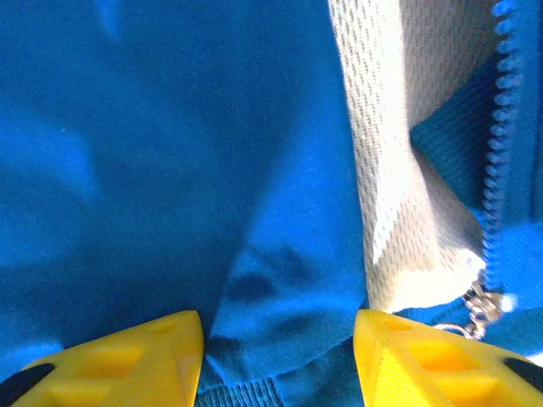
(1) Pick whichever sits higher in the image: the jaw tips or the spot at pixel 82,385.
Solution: The jaw tips.
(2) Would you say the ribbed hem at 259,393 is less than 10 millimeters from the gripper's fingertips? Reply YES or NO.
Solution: NO.
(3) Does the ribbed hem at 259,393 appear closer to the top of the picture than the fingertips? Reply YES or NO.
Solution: NO.
